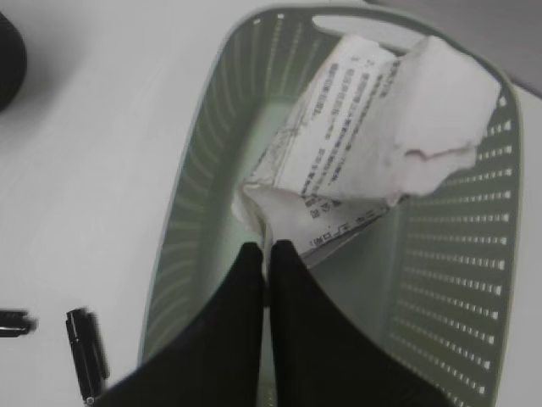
(1) Compute the depth of the spot at pixel (x=82, y=119) in camera coordinates. Use inches. Number only.
Solution: 9.9
(2) distance camera the spot at pixel (x=14, y=327)
Use inches. Number only.
Solution: 9.2
(3) For the log: distance between the spot at pixel (x=82, y=119) and the spot at pixel (x=14, y=327)? Use inches. Number only.
Solution: 4.9
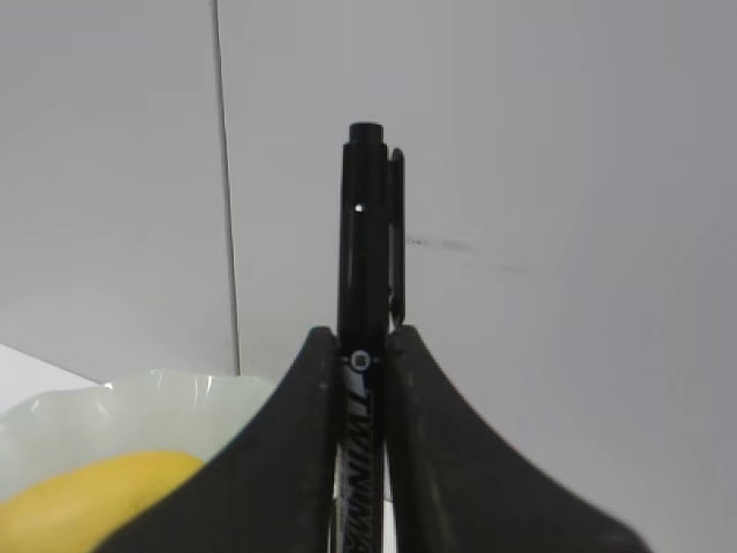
(4) Compute the depth of the spot at pixel (x=126, y=399) in camera coordinates. Use inches. Number only.
Solution: 15.2
(5) distance camera the spot at pixel (x=127, y=95)
Use inches. Number only.
Solution: 15.2
(6) For the log: distance between the spot at pixel (x=174, y=433) and the spot at pixel (x=386, y=97)? Use inches. Number only.
Solution: 10.3
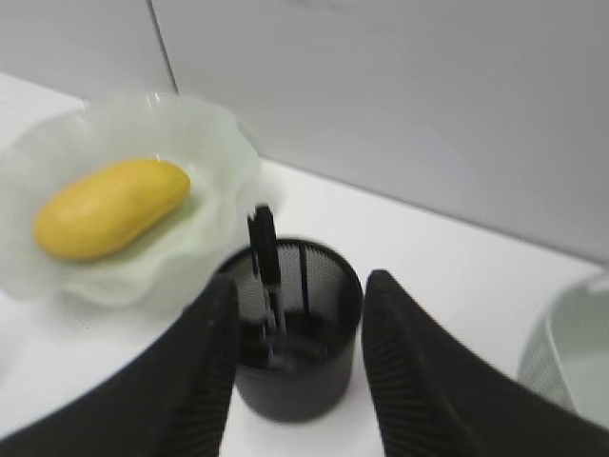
(7) Compute the depth of the spot at pixel (x=9, y=412) in camera coordinates. Use inches. Number only.
Solution: 11.9
(8) distance camera the spot at pixel (x=107, y=188)
Use inches. Number only.
Solution: 14.0
(9) For the log: distance between the spot at pixel (x=522, y=398) and the spot at pixel (x=353, y=91)? Use inches. Number only.
Solution: 11.7
